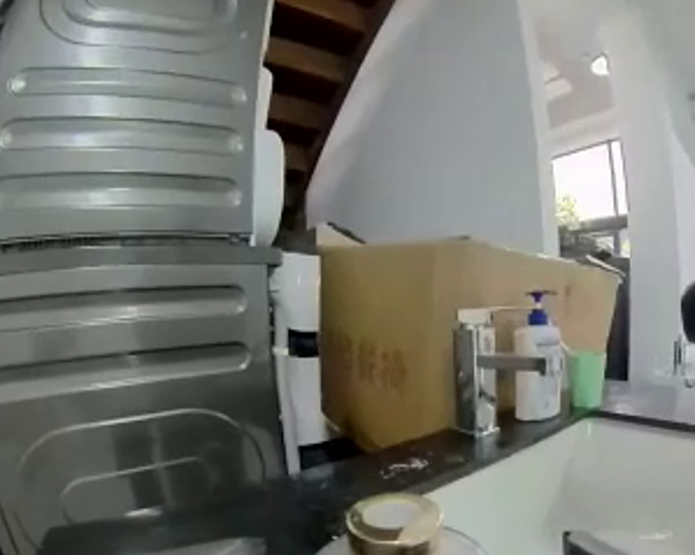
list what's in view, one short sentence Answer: A cardboard box, a chrome faucet, a white pump bottle, a green cup, a white sink, a dark countertop, a gold-rimmed round item, grey metal appliance panels and wooden stairs.
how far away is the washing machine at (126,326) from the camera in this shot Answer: About 0.50 meters
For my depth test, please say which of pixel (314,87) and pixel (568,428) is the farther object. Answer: Pixel (314,87)
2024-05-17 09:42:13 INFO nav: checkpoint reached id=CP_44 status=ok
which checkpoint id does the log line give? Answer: CP_44
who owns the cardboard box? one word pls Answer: Unknown
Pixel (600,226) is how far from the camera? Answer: About 3.19 meters
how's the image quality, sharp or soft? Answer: Slightly soft and grainy
